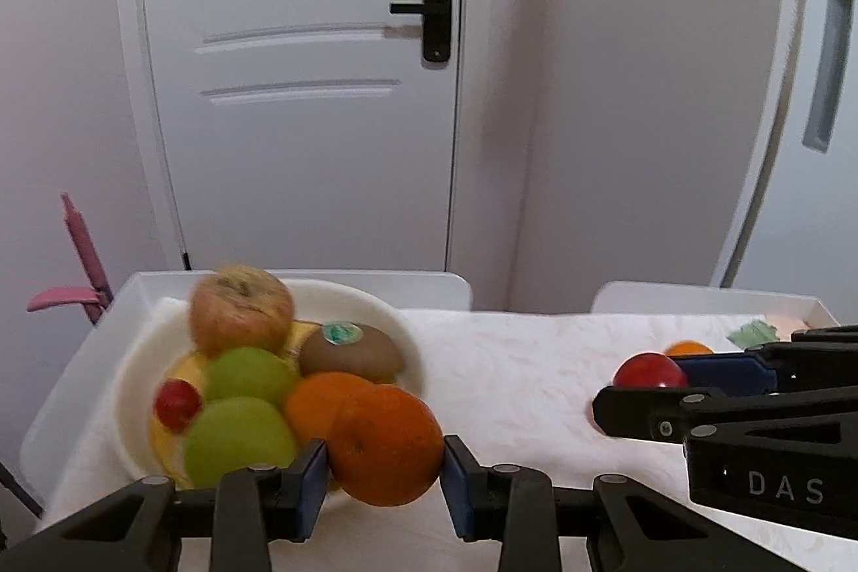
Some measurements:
Should the orange at pixel (x=383, y=441) go down or up in the frame in order to reach the brown kiwi? Up.
Is the brown kiwi supposed to come closer to the camera or go farther from the camera to get to the orange at pixel (x=383, y=441)? Closer.
is the orange at pixel (x=383, y=441) farther from the camera than the white bowl at pixel (x=165, y=341) or closer? one word please Closer.
Compared to the white bowl at pixel (x=165, y=341), does the brown kiwi lie to the left or the right in this wrist-camera image? Right.
